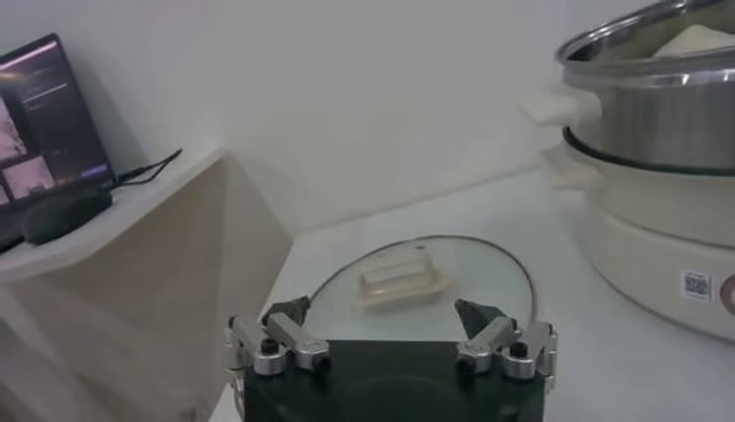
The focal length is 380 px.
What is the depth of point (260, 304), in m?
0.81
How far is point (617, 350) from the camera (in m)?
0.31
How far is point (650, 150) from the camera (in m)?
0.26
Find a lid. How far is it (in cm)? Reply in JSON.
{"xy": [386, 299], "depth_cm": 42.2}
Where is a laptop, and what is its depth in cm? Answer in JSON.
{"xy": [54, 162], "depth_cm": 64.8}
